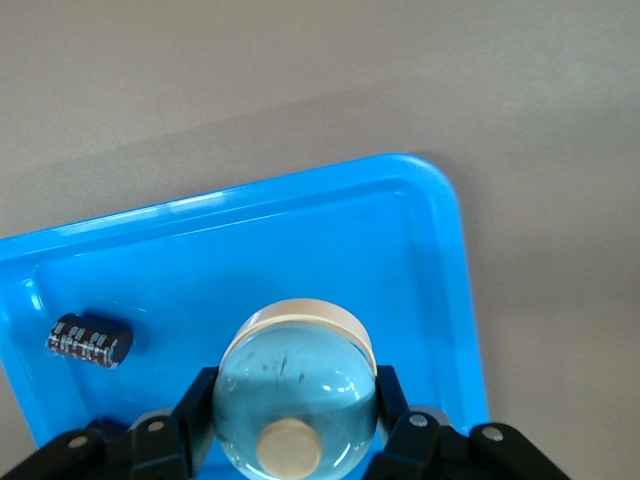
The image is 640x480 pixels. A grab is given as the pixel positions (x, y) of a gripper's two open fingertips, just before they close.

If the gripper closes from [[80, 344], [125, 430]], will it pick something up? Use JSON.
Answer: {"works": false, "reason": "finger_hits_object"}

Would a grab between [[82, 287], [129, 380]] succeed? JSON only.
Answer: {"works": true}

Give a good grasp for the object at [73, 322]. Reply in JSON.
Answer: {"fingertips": [[47, 321], [153, 347]]}

